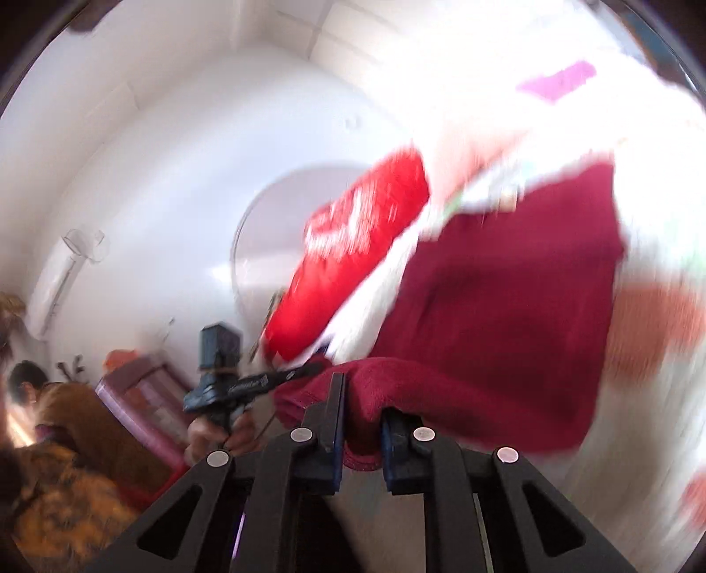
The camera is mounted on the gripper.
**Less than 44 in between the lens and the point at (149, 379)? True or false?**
true

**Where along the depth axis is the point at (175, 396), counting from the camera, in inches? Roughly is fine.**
I'd estimate 22 in.

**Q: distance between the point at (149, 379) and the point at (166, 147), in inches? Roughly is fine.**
Just about 73 in.

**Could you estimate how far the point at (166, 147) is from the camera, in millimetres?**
1356 mm, roughly.

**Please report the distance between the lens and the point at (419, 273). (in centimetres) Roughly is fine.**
I'd estimate 44 cm.

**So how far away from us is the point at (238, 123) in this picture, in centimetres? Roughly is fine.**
It's 156 cm away.

